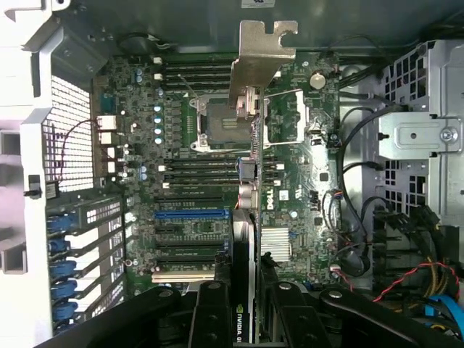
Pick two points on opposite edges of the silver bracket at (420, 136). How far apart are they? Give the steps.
True size ≈ 4.7 cm
Endpoints: (420, 112), (420, 159)
Apparent size = 159 - 112 = 47 px
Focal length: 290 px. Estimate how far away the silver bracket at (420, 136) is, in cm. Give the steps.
Distance = focal length × true size / apparent size = 290 × 4.7 / 47 = 29.0 cm
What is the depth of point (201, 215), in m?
0.372
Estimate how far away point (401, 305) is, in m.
0.294
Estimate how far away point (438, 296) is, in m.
0.278
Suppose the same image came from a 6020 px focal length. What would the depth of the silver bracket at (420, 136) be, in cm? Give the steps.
Distance = focal length × true size / apparent size = 6020 × 4.7 / 47 = 602.0 cm
